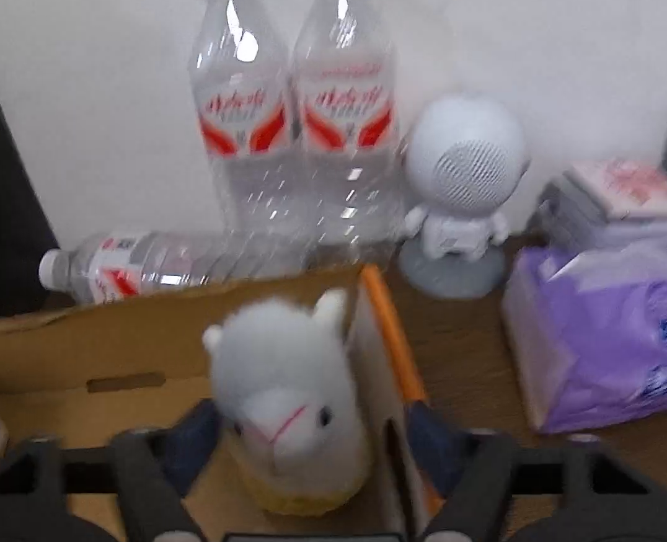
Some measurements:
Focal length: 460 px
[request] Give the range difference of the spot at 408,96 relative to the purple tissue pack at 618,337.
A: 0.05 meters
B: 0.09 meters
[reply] B
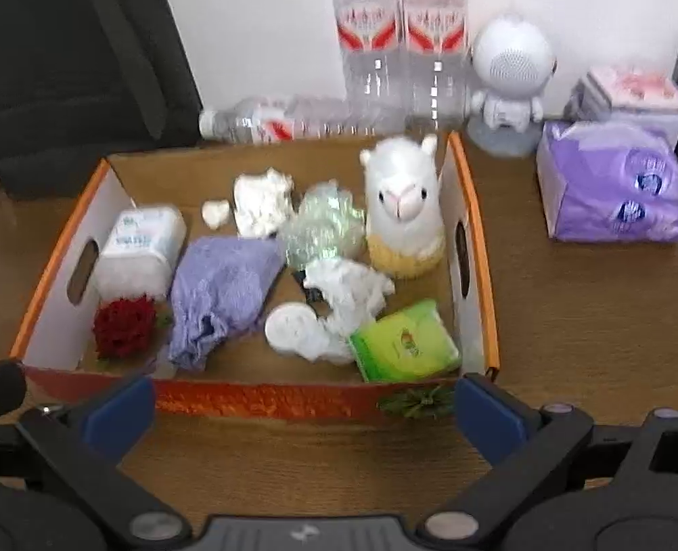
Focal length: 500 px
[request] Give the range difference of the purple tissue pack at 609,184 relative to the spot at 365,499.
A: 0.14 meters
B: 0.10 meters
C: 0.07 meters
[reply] C
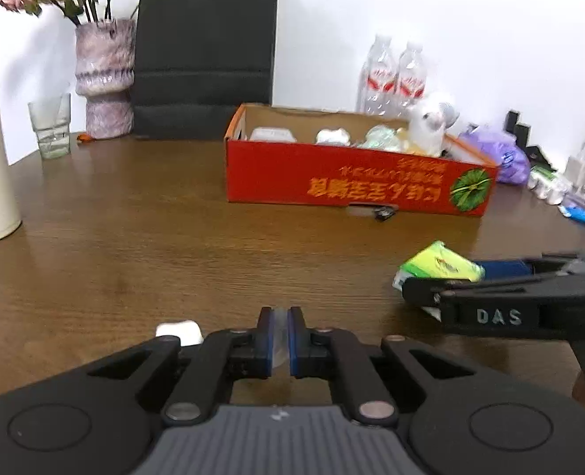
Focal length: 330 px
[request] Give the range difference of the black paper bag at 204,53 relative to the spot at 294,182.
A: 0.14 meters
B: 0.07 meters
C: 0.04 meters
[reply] A
